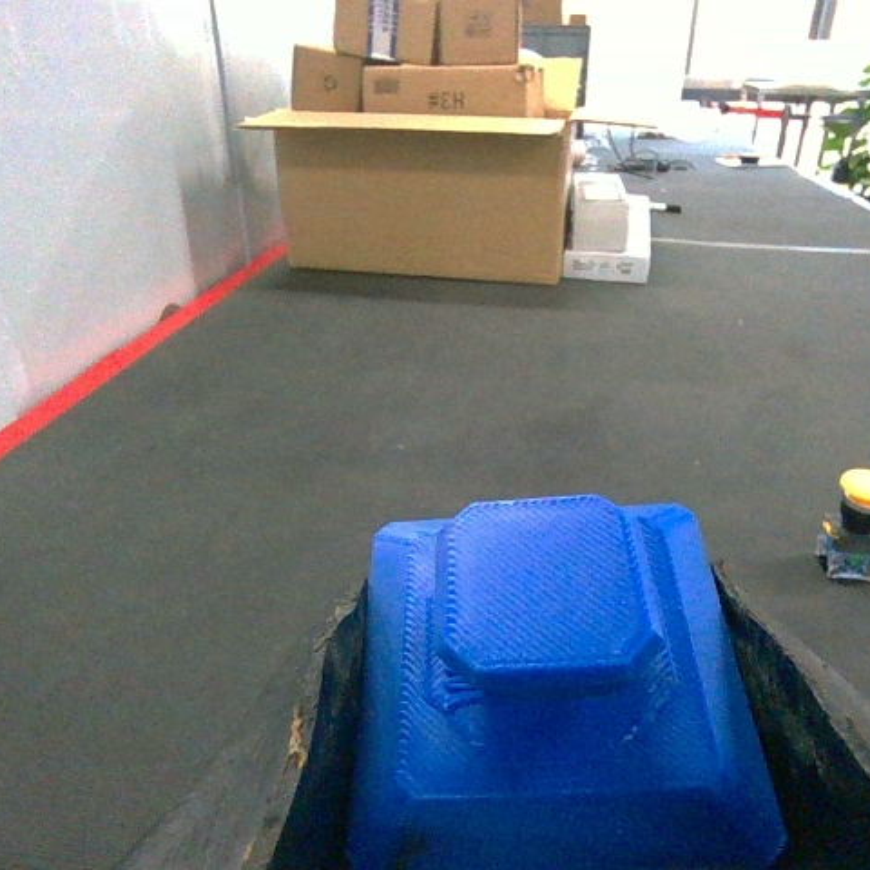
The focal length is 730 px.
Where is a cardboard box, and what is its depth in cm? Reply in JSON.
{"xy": [501, 91], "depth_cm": 107.4}
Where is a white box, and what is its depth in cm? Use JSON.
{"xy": [597, 191], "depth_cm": 124.7}
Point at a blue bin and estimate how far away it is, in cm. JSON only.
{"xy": [557, 720], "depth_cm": 7.3}
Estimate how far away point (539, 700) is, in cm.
7.2
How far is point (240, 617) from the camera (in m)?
0.506
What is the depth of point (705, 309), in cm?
109.5
